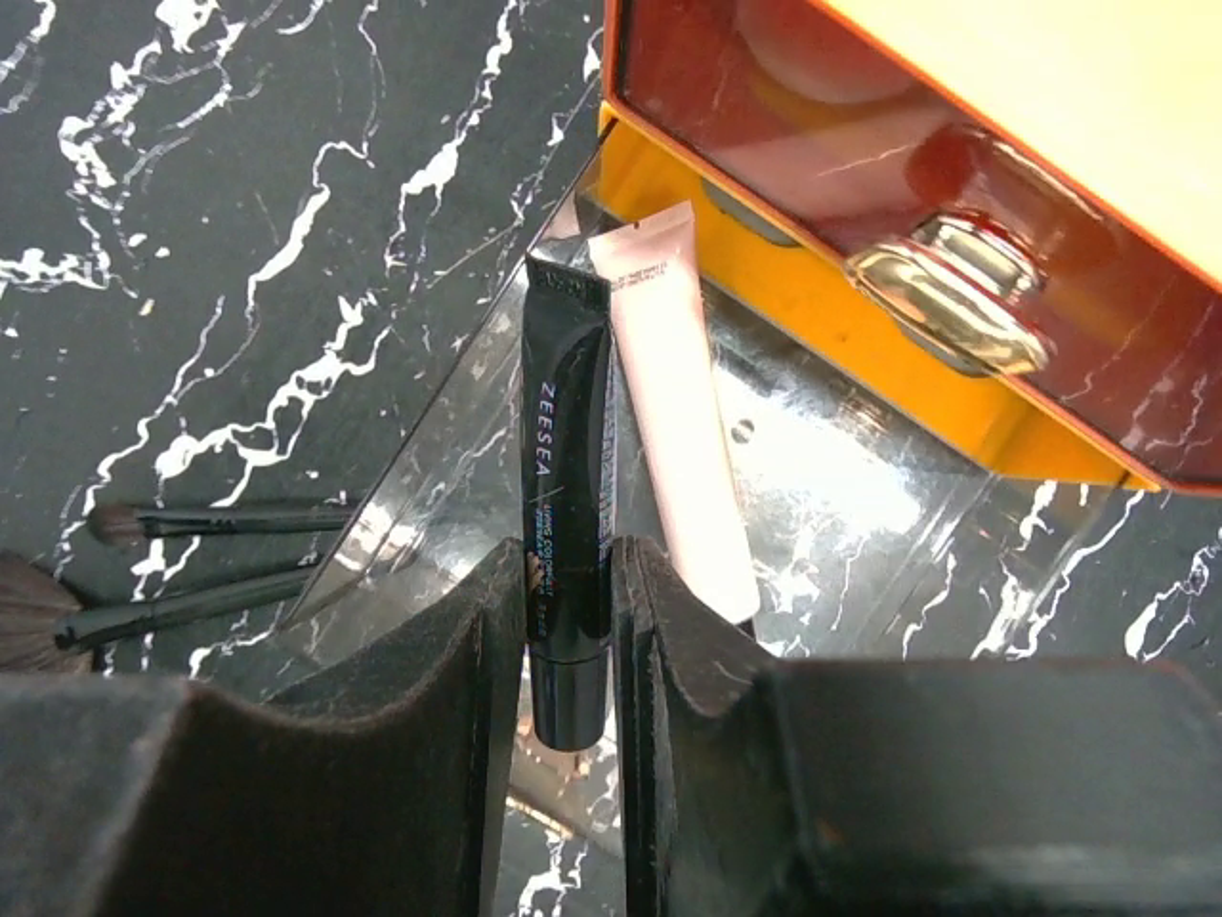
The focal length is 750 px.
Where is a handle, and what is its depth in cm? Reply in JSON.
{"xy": [90, 629], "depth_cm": 30.4}
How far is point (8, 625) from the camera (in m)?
0.303
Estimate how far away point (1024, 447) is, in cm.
24.2
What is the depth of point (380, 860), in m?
0.059
